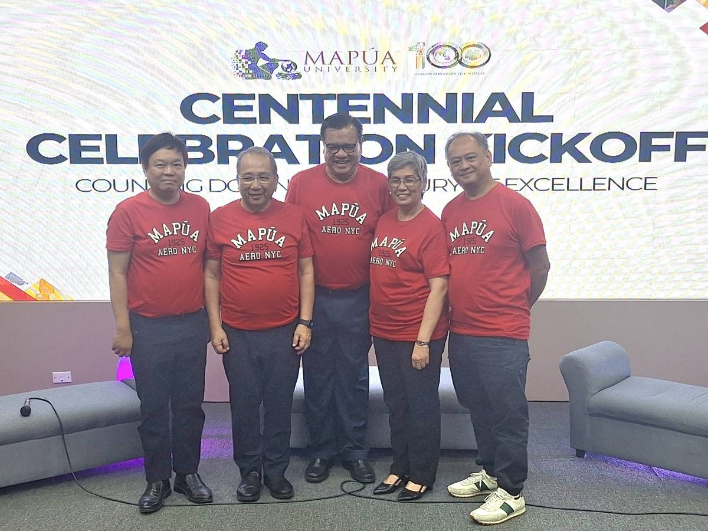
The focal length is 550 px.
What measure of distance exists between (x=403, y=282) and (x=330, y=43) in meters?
1.98

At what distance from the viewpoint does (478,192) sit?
2.33 metres

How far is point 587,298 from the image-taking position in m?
3.69

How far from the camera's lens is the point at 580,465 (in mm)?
2859

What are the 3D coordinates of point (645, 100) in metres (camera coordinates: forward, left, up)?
(3.56, -1.87, 1.06)

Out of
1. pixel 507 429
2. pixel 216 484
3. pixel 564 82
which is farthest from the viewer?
pixel 564 82

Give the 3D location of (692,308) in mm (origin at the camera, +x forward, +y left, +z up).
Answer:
(3650, -2231, -282)

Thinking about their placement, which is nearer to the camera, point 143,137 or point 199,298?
point 199,298

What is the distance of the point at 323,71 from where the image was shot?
359 cm

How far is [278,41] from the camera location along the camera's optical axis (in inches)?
141

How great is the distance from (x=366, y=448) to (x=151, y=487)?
1.00 metres

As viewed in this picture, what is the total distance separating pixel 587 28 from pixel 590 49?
135 mm

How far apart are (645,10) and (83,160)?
147 inches

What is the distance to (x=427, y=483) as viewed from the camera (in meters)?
2.48

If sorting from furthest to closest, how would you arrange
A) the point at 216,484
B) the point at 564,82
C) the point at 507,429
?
the point at 564,82, the point at 216,484, the point at 507,429

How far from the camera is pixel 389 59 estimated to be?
3578mm

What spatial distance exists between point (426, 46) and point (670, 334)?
8.17 ft

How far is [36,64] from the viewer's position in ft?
11.8

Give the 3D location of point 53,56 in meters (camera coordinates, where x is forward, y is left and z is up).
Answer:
(3.60, 1.95, 1.35)

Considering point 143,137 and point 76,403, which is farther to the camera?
point 143,137

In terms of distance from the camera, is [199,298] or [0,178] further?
[0,178]

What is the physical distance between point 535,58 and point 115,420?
325 cm

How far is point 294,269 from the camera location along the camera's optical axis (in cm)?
243
